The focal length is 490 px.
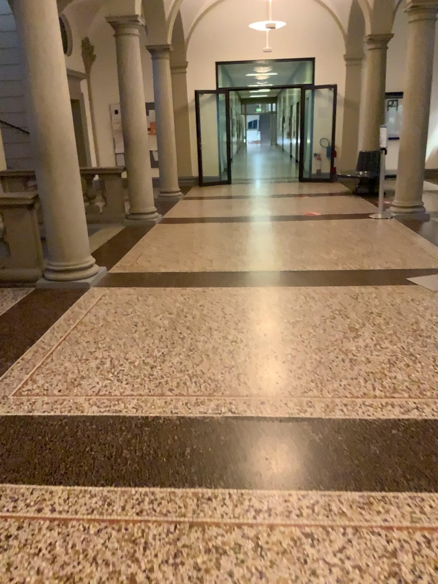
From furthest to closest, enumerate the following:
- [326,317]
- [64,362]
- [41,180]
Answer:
[41,180] > [326,317] > [64,362]

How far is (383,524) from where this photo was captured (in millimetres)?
1825

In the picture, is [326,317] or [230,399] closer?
[230,399]

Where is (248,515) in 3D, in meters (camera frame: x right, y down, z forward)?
(0.12, 0.89, 1.89)

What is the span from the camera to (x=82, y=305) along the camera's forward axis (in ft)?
13.7

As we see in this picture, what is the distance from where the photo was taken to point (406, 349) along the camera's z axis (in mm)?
3205

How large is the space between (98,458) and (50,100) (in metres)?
3.30

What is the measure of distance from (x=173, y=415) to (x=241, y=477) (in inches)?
23.8

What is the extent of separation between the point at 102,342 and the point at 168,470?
1502 mm

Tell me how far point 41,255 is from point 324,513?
377cm

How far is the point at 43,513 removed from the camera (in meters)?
1.92

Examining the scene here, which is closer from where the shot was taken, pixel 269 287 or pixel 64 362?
pixel 64 362

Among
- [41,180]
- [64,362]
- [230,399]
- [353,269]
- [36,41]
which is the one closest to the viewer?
[230,399]

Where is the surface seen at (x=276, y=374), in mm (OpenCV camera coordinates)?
(352, 537, 2949)

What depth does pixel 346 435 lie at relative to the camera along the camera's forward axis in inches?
92.4

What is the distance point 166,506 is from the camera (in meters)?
1.94

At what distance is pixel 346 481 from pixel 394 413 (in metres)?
0.61

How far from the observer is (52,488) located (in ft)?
6.70

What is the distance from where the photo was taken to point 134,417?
2.56 meters

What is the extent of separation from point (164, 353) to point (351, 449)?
1432mm

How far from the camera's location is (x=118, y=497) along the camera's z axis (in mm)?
1987

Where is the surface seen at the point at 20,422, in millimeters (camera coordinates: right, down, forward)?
(-1031, 713, 2541)
